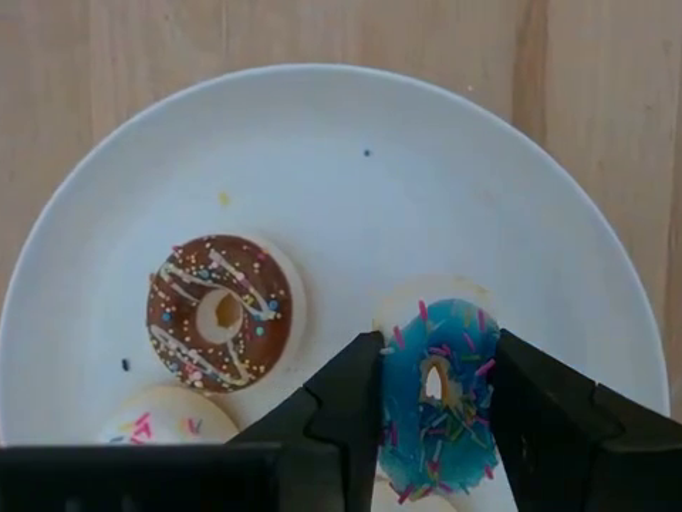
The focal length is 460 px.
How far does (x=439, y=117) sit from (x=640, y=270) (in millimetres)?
76

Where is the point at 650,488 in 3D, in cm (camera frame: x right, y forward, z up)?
(3.3, 4.5, -2.5)

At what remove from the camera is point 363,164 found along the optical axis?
14.2cm

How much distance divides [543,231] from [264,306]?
0.08m

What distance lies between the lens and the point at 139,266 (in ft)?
0.52

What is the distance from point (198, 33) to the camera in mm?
156

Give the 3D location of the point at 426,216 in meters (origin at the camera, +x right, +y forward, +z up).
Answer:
(0.026, 0.138, 0.012)

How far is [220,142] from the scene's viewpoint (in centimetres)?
14.5

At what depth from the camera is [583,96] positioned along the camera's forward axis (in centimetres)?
13.1

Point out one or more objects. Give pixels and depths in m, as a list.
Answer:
- small blue sprinkled donut [436, 387]: 0.094 m

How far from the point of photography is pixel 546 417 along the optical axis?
69 mm

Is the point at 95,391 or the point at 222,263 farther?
the point at 95,391

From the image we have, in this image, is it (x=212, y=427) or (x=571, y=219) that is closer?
(x=571, y=219)

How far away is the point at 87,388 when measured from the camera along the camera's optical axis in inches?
6.32

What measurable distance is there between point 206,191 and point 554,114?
110mm

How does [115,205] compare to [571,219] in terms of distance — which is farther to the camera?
[115,205]

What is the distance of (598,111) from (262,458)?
139mm

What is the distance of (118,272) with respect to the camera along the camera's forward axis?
0.16 meters
